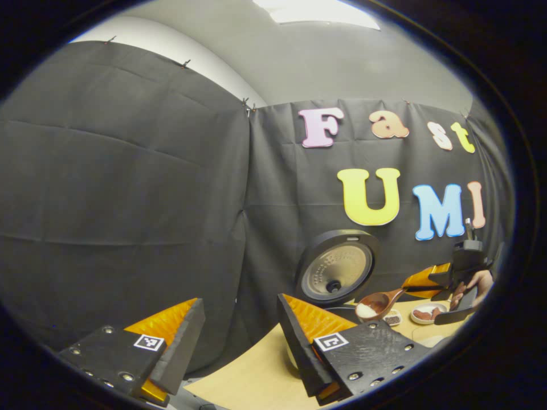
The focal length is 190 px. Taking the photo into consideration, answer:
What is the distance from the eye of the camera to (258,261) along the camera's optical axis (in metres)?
0.90

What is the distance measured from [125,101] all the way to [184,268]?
86.4cm

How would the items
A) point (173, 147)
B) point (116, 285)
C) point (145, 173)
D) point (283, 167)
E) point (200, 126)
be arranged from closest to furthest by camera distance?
point (116, 285) < point (145, 173) < point (173, 147) < point (200, 126) < point (283, 167)

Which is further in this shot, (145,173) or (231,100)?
(231,100)

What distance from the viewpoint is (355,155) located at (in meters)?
0.85

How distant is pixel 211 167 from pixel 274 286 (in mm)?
773

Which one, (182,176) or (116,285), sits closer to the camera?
(116,285)

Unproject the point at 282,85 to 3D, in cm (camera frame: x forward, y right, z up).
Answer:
(212.3, 22.6, 198.2)

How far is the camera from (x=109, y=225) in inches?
16.36

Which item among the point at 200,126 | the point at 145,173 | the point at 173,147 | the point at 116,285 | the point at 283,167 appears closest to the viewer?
the point at 116,285

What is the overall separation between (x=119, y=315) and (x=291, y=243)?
85.0 cm

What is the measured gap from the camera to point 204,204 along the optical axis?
80.7cm

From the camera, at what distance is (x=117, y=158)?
44.0 cm

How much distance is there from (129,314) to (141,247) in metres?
0.33

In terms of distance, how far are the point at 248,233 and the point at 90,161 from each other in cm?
82.8

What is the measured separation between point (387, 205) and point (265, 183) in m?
0.66

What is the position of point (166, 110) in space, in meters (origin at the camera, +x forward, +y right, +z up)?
(0.625, -0.472, 0.507)

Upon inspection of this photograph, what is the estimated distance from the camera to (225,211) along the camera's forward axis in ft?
3.01

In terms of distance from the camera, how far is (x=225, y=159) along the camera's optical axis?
95.1 centimetres

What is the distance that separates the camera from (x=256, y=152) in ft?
3.48

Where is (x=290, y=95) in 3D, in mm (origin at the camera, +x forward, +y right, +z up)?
(2323, 352, 1901)

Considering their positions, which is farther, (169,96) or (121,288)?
(169,96)

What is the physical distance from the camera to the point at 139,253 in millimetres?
507
